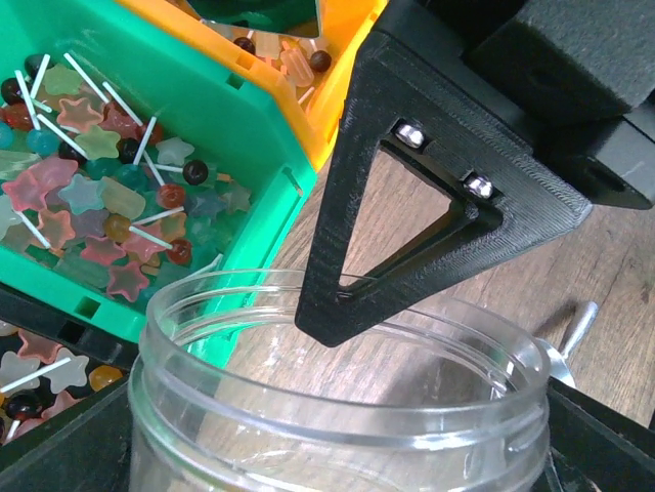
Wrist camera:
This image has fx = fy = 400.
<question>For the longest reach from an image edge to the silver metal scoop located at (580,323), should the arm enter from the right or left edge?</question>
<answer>Left</answer>
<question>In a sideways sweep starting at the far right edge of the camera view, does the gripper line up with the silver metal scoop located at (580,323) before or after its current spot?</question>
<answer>Before</answer>
